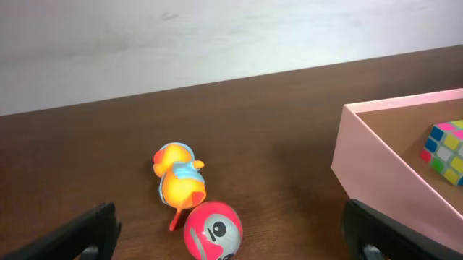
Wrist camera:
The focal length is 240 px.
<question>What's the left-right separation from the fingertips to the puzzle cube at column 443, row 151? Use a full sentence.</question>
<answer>Compared with the fingertips, the puzzle cube at column 443, row 151 sits off to the side by 260mm to the right.</answer>
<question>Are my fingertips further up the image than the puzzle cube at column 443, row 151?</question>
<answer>No.</answer>
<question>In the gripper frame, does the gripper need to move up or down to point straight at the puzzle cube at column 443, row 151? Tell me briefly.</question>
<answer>It's down.</answer>
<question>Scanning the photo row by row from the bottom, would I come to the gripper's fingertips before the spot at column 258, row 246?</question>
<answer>No.</answer>
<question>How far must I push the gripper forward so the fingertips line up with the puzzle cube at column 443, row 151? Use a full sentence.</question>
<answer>The forward offset of the puzzle cube at column 443, row 151 from the gripper's fingertips along the tool axis is 177mm.</answer>
